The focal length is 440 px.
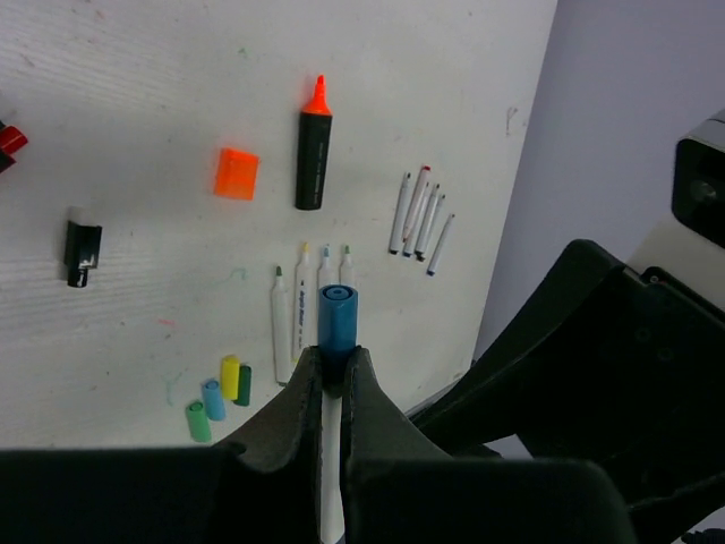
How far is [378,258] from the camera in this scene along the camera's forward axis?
0.47 m

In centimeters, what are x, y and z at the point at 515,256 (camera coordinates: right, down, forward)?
(26.8, -3.5, 80.8)

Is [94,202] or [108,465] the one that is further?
[94,202]

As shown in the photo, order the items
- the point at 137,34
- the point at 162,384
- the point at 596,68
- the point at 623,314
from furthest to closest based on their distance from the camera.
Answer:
the point at 596,68 → the point at 162,384 → the point at 137,34 → the point at 623,314

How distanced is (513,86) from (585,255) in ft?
1.85

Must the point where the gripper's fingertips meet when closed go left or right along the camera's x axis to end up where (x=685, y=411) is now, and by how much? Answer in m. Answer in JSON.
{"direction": "right", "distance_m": 0.105}

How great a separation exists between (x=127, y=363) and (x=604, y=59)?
79.3cm

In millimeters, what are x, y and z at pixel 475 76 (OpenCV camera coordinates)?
(129, -244, 537)

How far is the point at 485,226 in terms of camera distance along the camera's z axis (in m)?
0.69

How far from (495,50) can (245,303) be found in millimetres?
465

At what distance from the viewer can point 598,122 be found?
715mm

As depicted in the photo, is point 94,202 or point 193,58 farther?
point 193,58

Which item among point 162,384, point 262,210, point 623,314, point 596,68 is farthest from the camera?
point 596,68

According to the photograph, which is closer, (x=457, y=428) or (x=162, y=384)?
(x=457, y=428)

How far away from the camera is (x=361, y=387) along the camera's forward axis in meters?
0.10

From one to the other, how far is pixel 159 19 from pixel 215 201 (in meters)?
0.10

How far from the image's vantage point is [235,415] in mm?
357

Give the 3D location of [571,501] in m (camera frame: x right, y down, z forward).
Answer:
(0.015, 0.016, 0.032)

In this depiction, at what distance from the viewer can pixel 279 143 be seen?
320 mm

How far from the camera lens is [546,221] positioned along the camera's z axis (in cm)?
77.4

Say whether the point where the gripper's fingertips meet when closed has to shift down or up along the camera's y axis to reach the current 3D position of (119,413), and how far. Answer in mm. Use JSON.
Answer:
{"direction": "down", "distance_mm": 61}

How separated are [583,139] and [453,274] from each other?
337 mm

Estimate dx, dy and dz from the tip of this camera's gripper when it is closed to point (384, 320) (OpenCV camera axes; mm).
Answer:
(26, 27, 367)

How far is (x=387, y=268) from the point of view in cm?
48.9

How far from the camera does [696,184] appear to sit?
5.42 inches

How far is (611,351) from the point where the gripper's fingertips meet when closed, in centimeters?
9.8

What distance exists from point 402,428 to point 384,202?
38.2 centimetres
